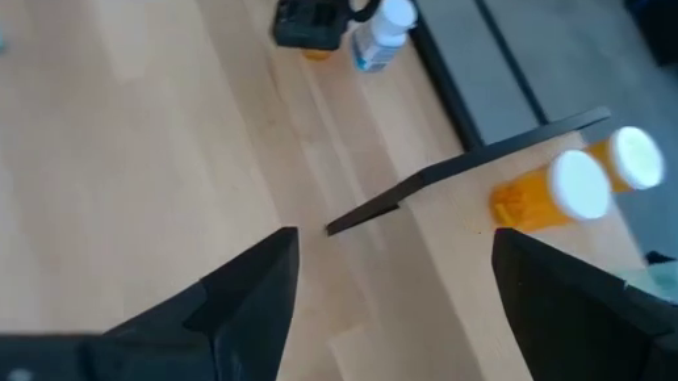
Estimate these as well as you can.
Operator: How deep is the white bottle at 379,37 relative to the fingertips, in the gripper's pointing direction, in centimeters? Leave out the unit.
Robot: 36.9
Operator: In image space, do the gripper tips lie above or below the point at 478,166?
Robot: Below.
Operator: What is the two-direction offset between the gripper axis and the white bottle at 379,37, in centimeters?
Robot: right by 1.2, up by 3.3
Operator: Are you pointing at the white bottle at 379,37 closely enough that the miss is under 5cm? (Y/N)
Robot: Y.
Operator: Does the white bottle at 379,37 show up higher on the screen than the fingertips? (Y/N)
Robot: Y.
